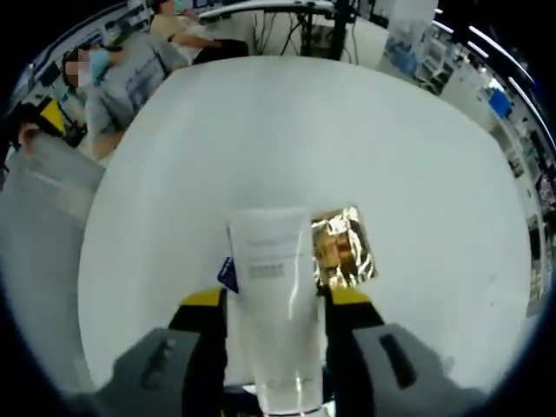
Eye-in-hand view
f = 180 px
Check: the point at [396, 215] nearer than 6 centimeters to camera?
No.
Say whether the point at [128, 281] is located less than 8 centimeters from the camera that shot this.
No.
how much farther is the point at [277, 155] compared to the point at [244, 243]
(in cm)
Measured from the camera, the point at [277, 155] sits behind the point at [244, 243] by 3.4 centimeters.
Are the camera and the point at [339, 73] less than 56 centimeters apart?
Yes.
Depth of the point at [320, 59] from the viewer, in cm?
The camera's distance to the point at [320, 59] comes out to 27.7 centimeters.
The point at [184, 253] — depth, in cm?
The distance from the camera to the point at [184, 253] is 13.7 centimeters.
